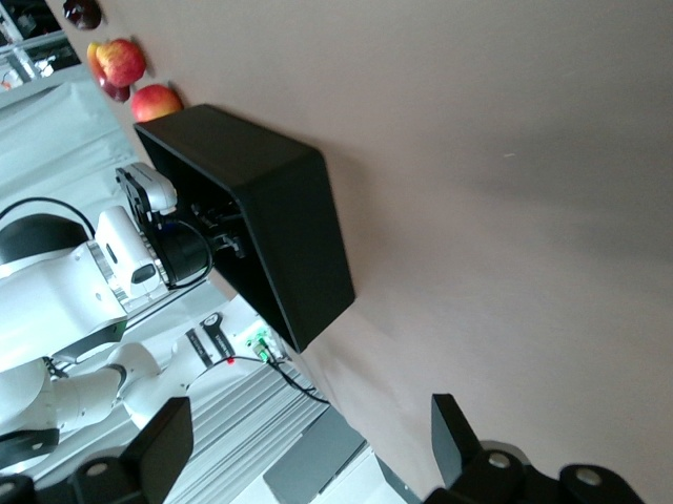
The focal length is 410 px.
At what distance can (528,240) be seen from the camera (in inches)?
10.34

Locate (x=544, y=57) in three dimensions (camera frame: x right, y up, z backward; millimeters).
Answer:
(100, 96, -196)

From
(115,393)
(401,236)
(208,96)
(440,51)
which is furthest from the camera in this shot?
(115,393)

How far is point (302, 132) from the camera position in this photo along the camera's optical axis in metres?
0.426

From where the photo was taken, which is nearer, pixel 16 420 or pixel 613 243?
pixel 613 243

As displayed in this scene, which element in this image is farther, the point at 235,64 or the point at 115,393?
the point at 115,393

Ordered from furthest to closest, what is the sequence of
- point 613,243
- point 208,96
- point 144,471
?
point 208,96
point 613,243
point 144,471

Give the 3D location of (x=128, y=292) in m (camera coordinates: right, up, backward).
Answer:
(-0.212, -0.039, -0.408)

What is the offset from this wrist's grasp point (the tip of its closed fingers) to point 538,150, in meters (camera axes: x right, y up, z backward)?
(0.121, 0.117, -0.060)

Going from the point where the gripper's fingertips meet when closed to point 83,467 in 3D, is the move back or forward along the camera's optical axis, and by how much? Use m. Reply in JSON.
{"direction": "back", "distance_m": 0.061}

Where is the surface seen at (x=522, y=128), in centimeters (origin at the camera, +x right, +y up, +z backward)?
(10.2, 7.0, -22.5)

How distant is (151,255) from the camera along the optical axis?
1.378ft

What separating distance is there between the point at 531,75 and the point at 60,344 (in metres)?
0.477

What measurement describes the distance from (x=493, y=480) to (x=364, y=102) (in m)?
0.285

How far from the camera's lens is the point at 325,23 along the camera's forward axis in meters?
0.309

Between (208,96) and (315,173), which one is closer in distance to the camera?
(315,173)

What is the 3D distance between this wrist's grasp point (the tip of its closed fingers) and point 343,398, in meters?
0.772

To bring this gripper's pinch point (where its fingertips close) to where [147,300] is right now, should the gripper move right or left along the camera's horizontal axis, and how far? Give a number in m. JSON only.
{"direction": "left", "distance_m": 0.192}

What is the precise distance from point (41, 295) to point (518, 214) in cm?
43.4

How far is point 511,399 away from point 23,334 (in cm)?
47.1

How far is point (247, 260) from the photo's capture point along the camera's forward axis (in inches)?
25.52

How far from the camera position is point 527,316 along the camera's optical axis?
300 millimetres

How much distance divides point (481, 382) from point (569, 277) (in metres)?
0.187

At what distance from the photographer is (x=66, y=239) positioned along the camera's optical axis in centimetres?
46.1

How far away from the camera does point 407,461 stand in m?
0.755

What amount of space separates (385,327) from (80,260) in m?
0.350

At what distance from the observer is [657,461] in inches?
10.68
